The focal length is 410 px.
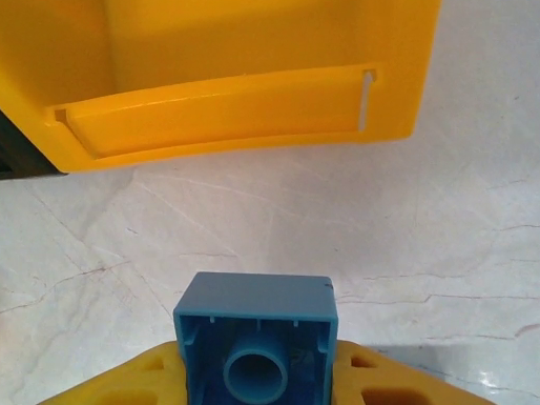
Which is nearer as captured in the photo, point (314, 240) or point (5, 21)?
point (5, 21)

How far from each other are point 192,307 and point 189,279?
0.346 ft

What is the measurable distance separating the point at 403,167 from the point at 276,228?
2.13 inches

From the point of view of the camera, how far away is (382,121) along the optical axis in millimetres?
123

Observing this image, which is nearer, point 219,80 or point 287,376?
point 287,376

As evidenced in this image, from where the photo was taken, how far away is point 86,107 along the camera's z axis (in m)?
0.125

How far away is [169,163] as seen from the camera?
0.561 ft

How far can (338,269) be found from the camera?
16.5 centimetres

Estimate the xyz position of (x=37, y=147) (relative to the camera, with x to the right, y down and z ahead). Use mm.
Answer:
(-79, -19, 137)

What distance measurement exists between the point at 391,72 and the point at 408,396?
79 mm

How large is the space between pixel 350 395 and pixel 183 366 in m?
0.031

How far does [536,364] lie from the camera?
158 mm

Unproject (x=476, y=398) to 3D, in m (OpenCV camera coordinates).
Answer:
(0.033, 0.031, 0.066)

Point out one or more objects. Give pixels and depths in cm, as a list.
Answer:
- blue lego [257, 327]: 7.5 cm

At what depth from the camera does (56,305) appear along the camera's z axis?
0.186m

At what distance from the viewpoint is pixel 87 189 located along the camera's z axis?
17.8cm

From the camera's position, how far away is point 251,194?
0.167m
